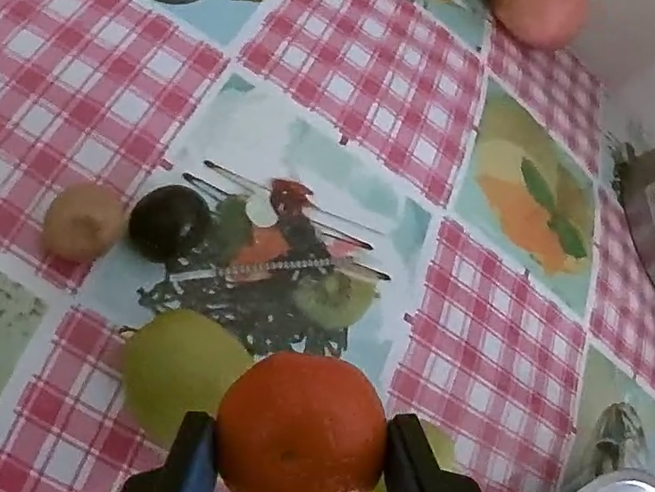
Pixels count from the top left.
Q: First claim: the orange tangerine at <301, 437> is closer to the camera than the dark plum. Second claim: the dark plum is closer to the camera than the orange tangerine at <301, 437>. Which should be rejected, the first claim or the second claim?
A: the second claim
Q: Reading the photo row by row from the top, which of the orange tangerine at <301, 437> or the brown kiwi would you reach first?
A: the brown kiwi
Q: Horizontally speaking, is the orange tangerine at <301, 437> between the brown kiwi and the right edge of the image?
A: yes
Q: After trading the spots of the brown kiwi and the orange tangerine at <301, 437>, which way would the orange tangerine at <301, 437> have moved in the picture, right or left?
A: left
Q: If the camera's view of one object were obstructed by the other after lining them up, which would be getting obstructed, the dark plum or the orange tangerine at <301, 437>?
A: the dark plum
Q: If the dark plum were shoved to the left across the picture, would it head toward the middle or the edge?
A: the edge
